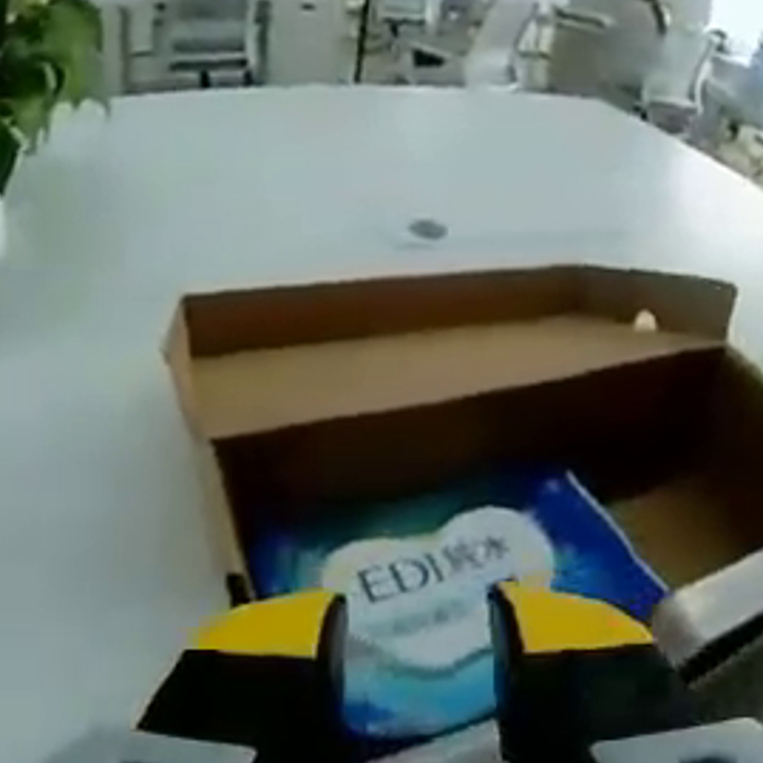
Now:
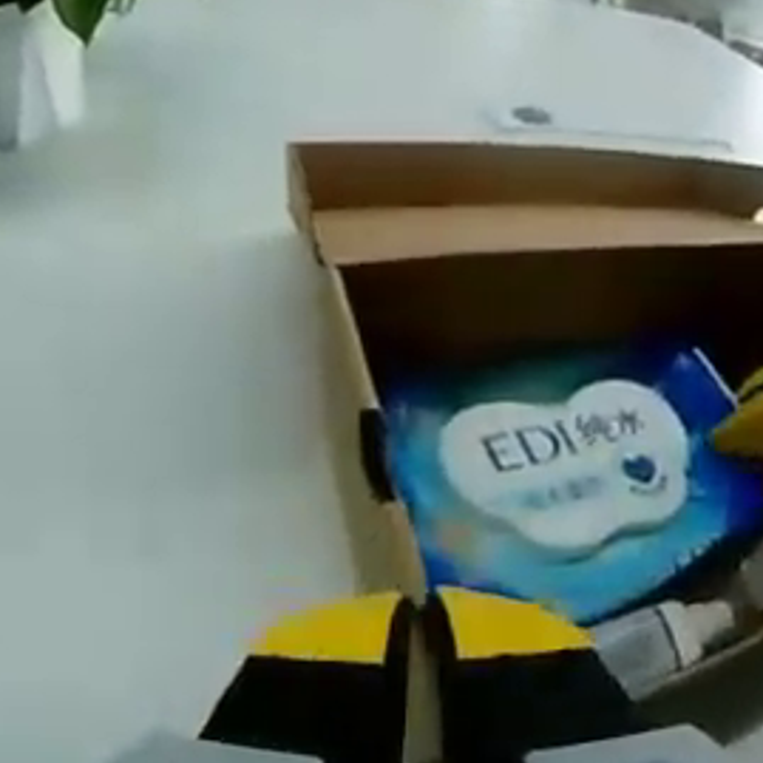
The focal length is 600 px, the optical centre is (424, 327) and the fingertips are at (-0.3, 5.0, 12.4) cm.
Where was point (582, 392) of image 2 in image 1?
[454, 522]
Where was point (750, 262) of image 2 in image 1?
[621, 380]
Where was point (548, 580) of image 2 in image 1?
[415, 693]
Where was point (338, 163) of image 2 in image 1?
[224, 313]
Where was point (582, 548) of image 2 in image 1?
[445, 667]
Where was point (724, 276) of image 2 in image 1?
[596, 397]
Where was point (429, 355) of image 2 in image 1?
[307, 500]
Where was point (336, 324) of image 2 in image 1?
[209, 492]
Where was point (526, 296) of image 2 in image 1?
[387, 447]
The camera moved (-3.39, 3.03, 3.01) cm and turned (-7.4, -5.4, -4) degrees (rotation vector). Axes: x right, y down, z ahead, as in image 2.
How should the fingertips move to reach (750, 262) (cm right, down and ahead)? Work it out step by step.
Same point in image 1: (621, 380)
Lens distortion: too large to triangulate
Depth ≈ 26.0 cm
Right of the camera ≈ 15.8 cm
Down from the camera ≈ -3.1 cm
Offset = (right, down, depth) - fingertips = (15.8, -3.1, 26.0) - (-0.3, 5.0, 12.4) = (16.1, -8.1, 13.6) cm
If I closed now, would that point be between the fingertips? no
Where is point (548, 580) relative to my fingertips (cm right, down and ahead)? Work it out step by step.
Same point in image 1: (415, 693)
Lens distortion: too large to triangulate
Depth ≈ 18.6 cm
Right of the camera ≈ 4.2 cm
Down from the camera ≈ 8.5 cm
Offset = (right, down, depth) - fingertips = (4.2, 8.5, 18.6) - (-0.3, 5.0, 12.4) = (4.5, 3.5, 6.2) cm
If I closed now, would that point be between the fingertips? no
